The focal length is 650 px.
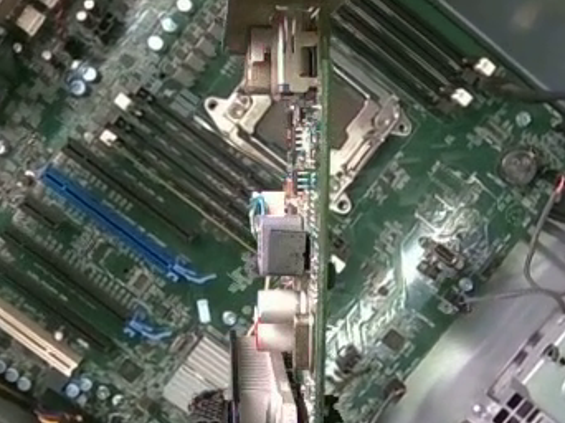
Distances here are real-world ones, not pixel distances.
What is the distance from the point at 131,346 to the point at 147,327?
0.068ft

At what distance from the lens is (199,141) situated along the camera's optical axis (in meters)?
0.368

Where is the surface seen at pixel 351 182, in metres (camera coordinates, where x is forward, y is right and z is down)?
(0.381, 0.039, -0.016)

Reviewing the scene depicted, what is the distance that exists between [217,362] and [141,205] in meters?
0.102

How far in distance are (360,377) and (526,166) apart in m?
0.156

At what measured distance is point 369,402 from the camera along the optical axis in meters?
0.394

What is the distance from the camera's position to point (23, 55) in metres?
0.355

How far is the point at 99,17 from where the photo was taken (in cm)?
35.9

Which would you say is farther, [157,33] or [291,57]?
[157,33]

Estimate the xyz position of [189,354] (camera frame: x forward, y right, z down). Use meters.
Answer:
(0.378, -0.055, 0.084)

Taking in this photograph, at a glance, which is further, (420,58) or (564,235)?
(564,235)

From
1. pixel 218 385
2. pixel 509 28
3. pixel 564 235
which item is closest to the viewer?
pixel 509 28

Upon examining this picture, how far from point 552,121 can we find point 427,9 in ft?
0.322

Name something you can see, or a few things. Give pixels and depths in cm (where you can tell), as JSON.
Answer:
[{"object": "gpu", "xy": [308, 243]}, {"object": "green motherboard", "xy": [443, 209], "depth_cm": 38.8}]

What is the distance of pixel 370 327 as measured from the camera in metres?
0.390

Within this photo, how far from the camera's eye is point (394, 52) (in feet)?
1.224

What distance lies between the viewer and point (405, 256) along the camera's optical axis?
38.8 cm

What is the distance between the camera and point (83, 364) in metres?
0.375
